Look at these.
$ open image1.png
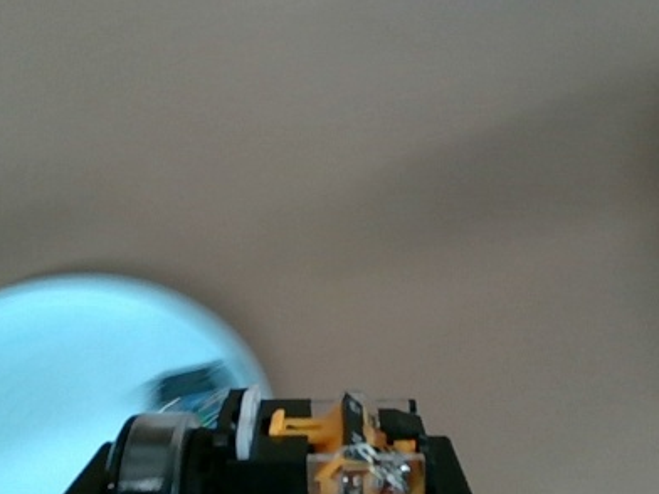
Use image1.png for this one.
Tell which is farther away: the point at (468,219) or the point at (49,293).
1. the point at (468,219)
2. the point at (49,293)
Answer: 1.
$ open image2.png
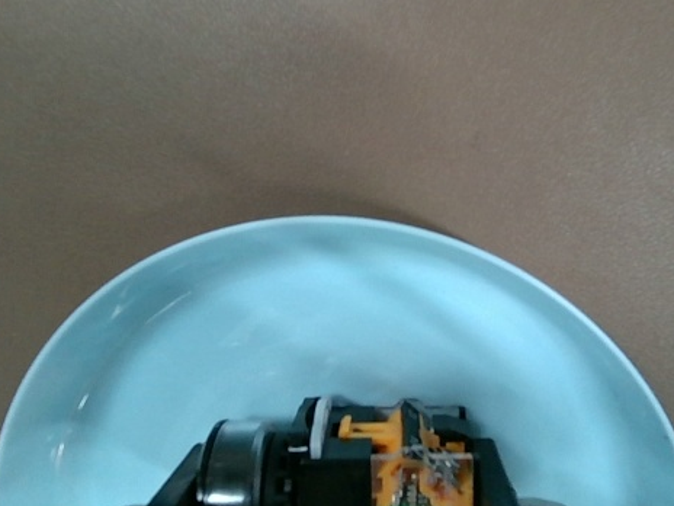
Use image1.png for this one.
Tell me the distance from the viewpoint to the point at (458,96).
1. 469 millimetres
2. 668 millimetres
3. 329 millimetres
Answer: 3.
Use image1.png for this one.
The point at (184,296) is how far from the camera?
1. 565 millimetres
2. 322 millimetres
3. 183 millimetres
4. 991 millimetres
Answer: 2.
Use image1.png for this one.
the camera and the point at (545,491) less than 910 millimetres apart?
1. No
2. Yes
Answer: 2.
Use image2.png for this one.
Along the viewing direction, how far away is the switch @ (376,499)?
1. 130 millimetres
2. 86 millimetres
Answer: 1.
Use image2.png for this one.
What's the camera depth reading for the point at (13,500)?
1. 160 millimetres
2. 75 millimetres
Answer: 1.
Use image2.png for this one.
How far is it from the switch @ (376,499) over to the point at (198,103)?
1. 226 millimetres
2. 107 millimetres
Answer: 2.
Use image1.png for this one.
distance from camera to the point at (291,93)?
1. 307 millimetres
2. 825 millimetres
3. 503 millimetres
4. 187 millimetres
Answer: 1.
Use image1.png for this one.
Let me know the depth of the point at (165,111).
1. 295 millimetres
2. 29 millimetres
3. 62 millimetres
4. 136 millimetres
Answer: 1.
